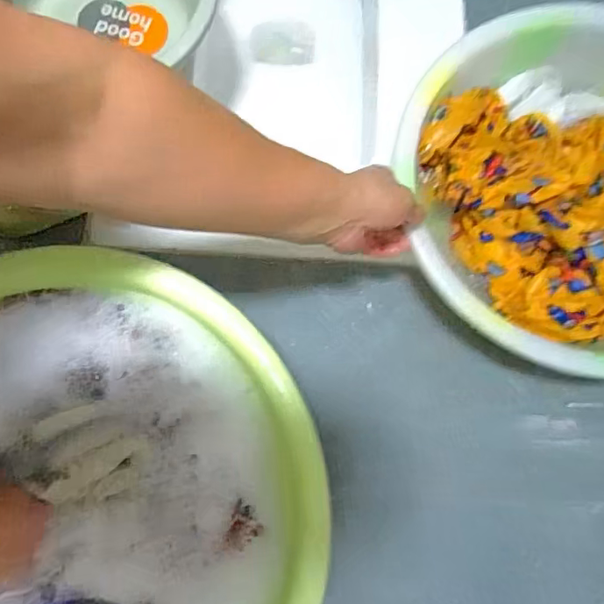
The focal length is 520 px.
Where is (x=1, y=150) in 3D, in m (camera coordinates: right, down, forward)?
(-0.125, -0.063, 0.199)

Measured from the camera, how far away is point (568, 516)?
586 mm

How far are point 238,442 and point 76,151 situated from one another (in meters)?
0.264

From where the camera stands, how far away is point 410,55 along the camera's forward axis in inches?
38.67

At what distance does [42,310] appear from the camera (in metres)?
0.420

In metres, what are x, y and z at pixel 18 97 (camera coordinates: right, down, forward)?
(-0.114, -0.082, 0.193)

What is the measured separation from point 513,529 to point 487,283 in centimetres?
25.9

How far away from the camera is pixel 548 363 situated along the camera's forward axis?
483 millimetres

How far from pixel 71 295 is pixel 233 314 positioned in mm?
144

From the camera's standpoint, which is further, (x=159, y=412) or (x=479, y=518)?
(x=479, y=518)

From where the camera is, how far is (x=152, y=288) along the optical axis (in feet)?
1.333

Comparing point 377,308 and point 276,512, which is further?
point 377,308

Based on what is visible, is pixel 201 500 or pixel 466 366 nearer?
pixel 201 500

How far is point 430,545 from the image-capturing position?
57.0 centimetres

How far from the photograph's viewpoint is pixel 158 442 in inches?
16.32

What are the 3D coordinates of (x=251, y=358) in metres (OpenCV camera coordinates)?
(-0.042, 0.043, 0.406)

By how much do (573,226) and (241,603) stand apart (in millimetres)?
440

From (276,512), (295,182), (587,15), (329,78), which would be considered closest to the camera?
(295,182)

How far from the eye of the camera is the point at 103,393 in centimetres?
41.6

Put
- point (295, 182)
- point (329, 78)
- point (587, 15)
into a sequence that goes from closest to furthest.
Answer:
point (295, 182)
point (587, 15)
point (329, 78)

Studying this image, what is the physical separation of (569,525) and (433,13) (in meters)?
0.799

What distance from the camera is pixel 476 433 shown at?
0.596 m

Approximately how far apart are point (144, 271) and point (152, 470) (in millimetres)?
161
